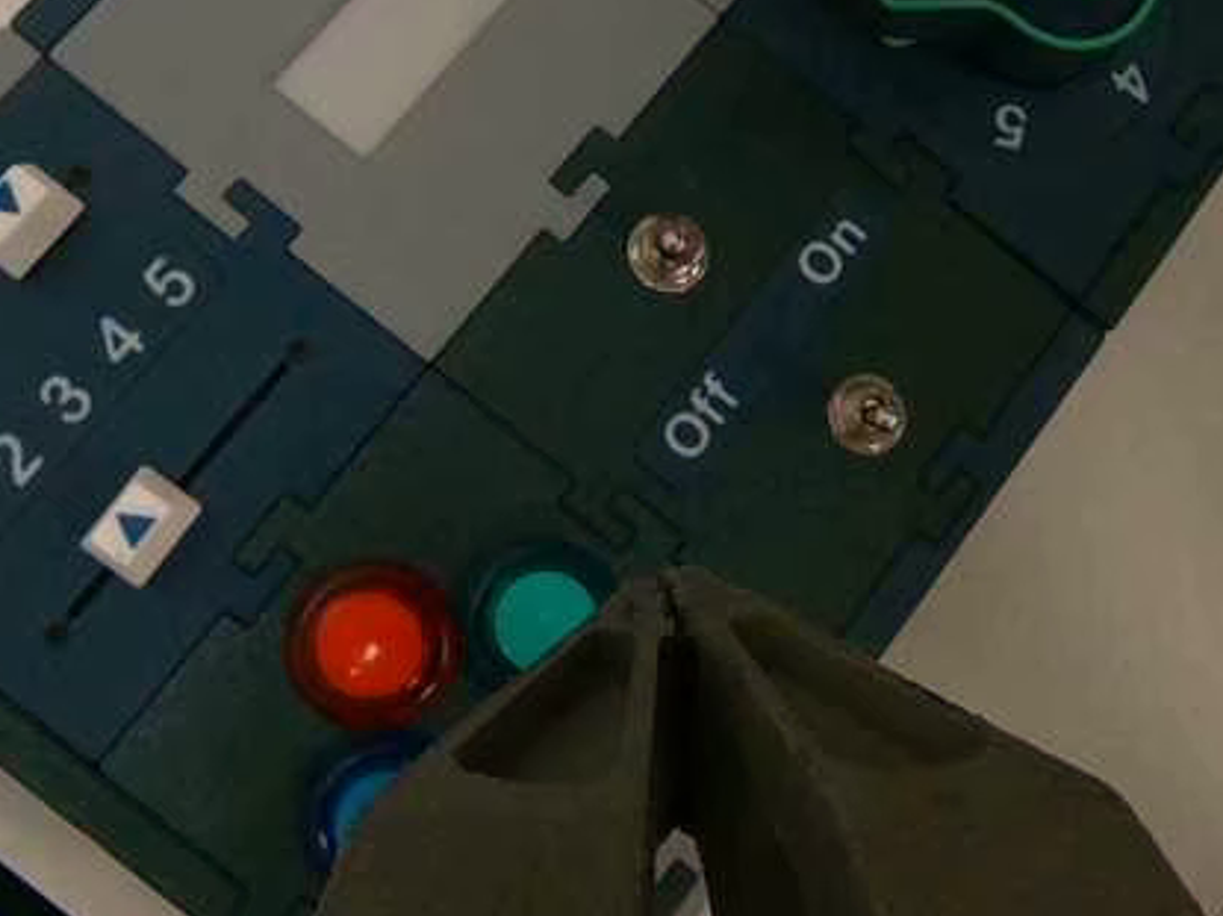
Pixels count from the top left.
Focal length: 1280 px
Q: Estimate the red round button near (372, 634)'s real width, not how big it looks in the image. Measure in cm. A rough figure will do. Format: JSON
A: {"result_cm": 3}
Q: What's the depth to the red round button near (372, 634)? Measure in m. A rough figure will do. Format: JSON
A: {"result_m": 0.24}
